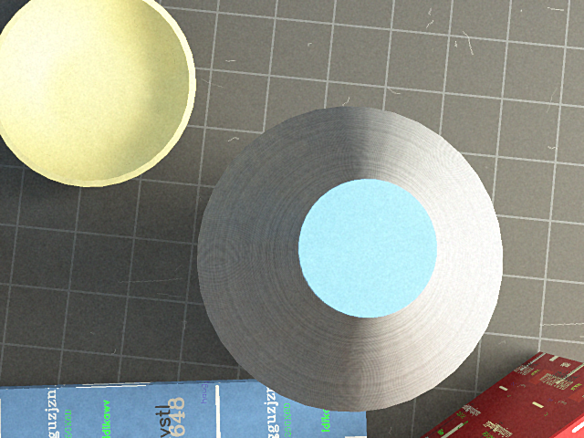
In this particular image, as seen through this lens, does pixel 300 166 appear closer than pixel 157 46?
Yes

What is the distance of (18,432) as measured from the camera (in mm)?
527

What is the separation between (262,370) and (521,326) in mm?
269

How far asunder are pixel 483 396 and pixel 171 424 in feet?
0.497

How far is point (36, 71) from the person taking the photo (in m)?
0.547

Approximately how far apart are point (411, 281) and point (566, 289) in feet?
1.082

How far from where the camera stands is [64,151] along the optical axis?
0.542 metres

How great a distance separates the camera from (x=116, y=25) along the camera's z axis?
54.7 centimetres

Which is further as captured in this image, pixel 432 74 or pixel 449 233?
pixel 432 74

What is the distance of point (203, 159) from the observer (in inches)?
21.71

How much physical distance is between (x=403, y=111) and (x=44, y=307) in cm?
20.5

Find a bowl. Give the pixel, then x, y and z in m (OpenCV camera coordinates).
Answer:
(94,88), at (-0.099, -0.066, 0.550)

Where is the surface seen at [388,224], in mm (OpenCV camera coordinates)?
(21, 1, 238)

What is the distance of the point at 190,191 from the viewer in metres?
0.551

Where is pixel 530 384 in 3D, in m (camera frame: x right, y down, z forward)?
(0.106, 0.074, 0.490)

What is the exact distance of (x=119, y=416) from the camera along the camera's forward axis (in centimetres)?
52.7

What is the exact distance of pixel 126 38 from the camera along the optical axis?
0.549 m

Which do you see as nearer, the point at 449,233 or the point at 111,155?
the point at 449,233
